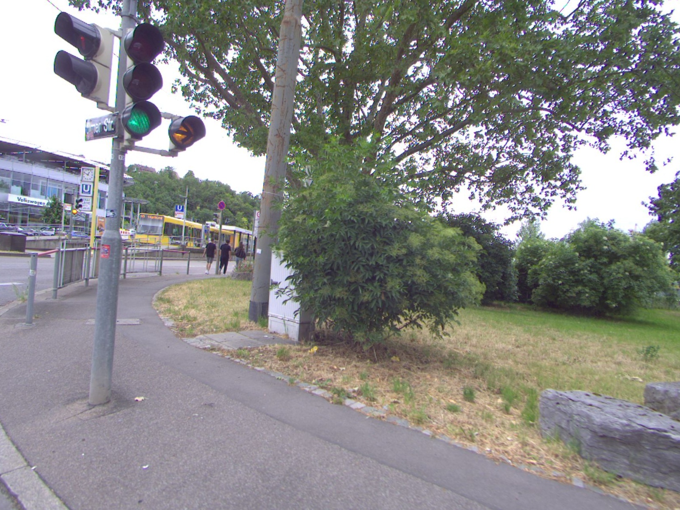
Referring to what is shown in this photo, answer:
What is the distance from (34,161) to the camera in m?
63.8

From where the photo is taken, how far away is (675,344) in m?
10.8

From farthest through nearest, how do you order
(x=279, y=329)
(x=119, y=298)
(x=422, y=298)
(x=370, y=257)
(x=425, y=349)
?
(x=425, y=349) > (x=279, y=329) > (x=422, y=298) > (x=370, y=257) > (x=119, y=298)

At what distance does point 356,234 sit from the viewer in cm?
476

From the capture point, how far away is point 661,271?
17174mm

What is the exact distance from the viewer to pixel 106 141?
11.6 ft

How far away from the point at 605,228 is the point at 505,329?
11619 mm

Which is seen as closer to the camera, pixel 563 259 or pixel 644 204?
pixel 563 259

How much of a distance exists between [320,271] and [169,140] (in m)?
2.37

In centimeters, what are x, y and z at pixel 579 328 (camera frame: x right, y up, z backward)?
(723, -214, -1261)

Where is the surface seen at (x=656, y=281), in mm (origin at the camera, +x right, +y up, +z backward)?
(12785, -1038, -16966)

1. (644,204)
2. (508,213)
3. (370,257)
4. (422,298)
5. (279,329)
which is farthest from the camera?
(644,204)

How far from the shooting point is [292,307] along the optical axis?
621 cm

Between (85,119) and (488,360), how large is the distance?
6.30 meters

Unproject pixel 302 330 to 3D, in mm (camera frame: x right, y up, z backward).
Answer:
(-544, -1064, -6069)

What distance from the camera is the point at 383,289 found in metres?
5.09

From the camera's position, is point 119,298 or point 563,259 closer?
point 119,298

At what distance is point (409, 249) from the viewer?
4968 mm

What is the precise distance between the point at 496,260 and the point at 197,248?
27172 mm

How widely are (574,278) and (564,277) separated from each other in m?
0.38

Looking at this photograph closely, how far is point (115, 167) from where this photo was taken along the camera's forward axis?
3.47 meters

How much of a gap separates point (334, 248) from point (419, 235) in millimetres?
1149

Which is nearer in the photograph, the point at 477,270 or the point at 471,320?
the point at 477,270
